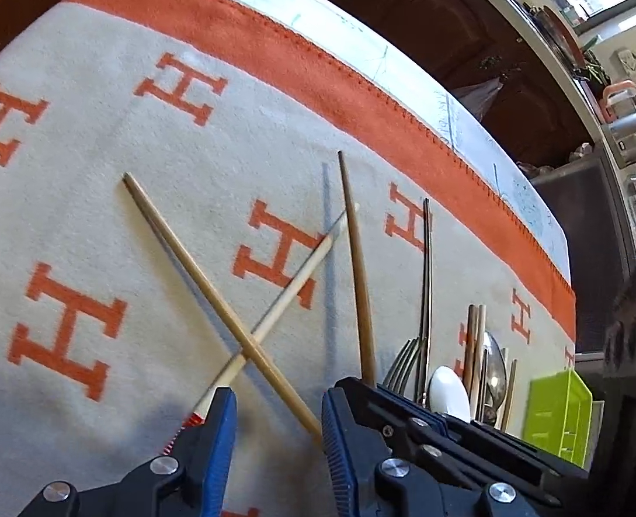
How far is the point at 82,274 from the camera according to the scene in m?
0.130

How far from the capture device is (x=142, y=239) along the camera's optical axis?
0.488 ft

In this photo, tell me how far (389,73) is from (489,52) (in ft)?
2.071

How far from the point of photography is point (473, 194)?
31.8cm

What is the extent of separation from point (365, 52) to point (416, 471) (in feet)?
1.117

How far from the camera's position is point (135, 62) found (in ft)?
0.561

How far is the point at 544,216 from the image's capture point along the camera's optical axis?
1.475 feet

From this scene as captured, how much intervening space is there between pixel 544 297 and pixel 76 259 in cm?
44.7

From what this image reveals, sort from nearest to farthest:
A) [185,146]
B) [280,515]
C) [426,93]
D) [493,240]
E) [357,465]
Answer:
[357,465] → [280,515] → [185,146] → [493,240] → [426,93]

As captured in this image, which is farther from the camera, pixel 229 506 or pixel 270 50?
pixel 270 50

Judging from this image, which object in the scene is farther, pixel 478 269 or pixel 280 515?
pixel 478 269

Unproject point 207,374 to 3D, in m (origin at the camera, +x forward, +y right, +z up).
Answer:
(0.148, -0.049, -0.051)

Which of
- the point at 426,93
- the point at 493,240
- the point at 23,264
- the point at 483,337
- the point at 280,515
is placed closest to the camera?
the point at 23,264

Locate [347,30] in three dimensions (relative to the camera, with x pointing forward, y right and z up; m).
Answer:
(0.302, 0.035, 0.225)

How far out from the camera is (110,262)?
0.453 ft

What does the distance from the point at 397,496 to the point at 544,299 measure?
394 mm

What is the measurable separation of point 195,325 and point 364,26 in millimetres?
346

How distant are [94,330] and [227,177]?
3.99 inches

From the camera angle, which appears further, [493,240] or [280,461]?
[493,240]

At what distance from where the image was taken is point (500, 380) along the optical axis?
0.253m

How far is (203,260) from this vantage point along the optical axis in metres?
0.162

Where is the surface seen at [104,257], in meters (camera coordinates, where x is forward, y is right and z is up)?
(0.137, -0.092, 0.003)

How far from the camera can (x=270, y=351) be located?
168 mm
